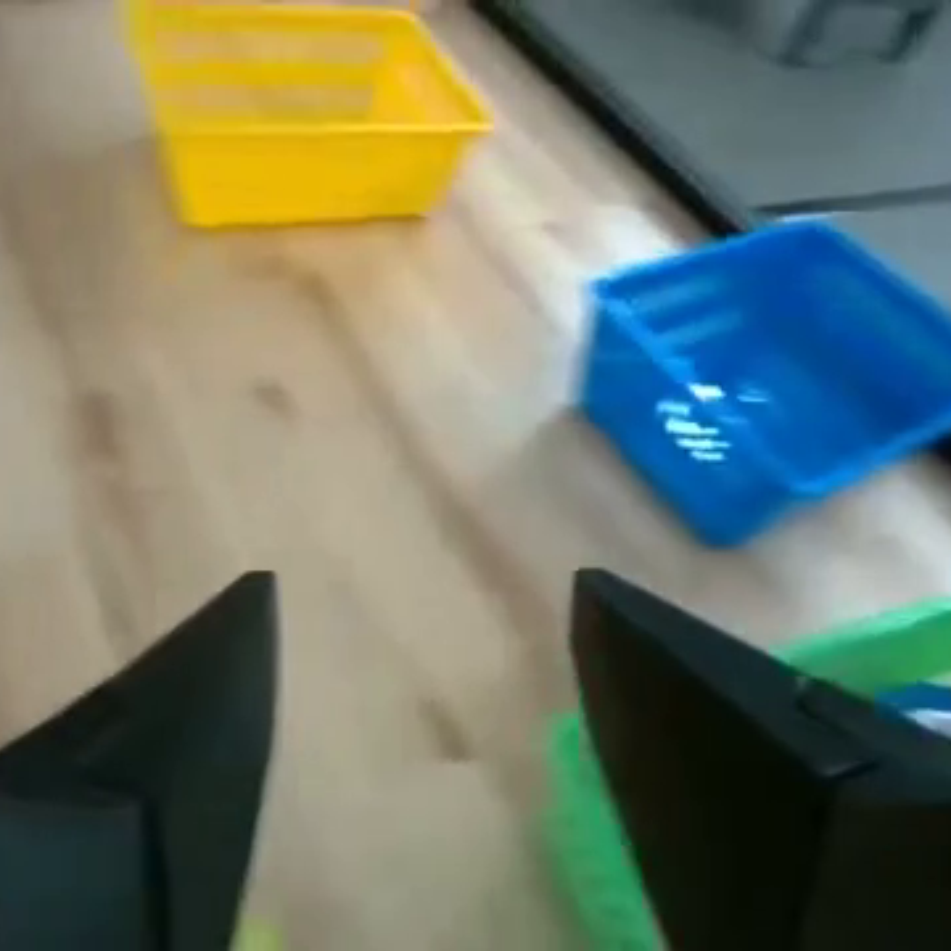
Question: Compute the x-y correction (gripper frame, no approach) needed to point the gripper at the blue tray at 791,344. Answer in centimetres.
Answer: You'd move 19.5 centimetres right and 3.3 centimetres down.

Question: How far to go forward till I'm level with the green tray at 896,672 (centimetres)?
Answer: The green tray at 896,672 is 12.3 centimetres ahead.

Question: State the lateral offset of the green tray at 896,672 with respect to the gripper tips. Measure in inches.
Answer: 5.9 inches right, approximately.

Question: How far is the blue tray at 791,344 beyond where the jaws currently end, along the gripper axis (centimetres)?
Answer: Around 31.0 centimetres forward.

